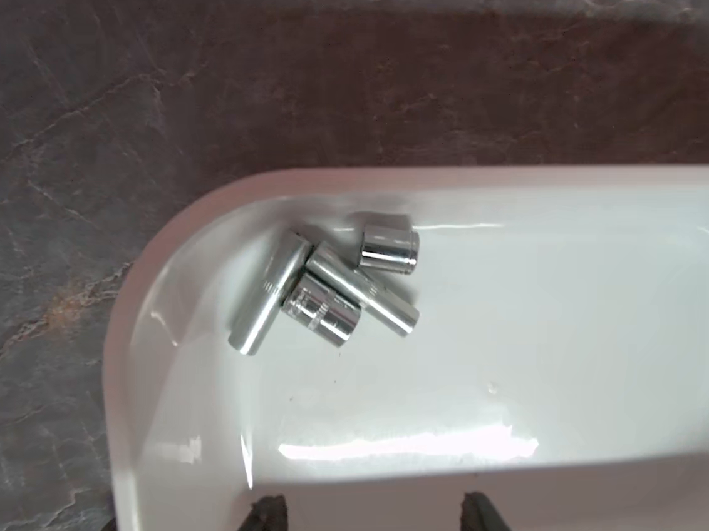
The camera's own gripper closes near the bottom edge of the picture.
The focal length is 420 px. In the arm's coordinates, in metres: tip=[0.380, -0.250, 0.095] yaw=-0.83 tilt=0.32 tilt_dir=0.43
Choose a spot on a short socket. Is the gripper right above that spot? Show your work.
Short socket: at (328, 314)
Going straight down, the gripper lands at: (353, 375)
Error right in the picture ≈ -0.009 m
Error up in the picture ≈ 0.027 m
Picture right, in the arm's axes = (cos(yaw), sin(yaw)) = (cos(-0.83), sin(-0.83)) = (0.675, -0.738)
Picture up, in the arm's axes = (-sin(yaw), cos(yaw)) = (0.738, 0.675)
Move = error right · picture right + error up · picture up = -0.009 · (0.675, -0.738) + 0.027 · (0.738, 0.675) = (0.014, 0.025) m
New position = tip + move = (0.380, -0.250) + (0.014, 0.025) = (0.394, -0.225) m
Length of the move = √(0.014² + 0.025²) = 0.029 m
Lined up (within 0.02 m)? 0.029 ≥ 0.02, so no
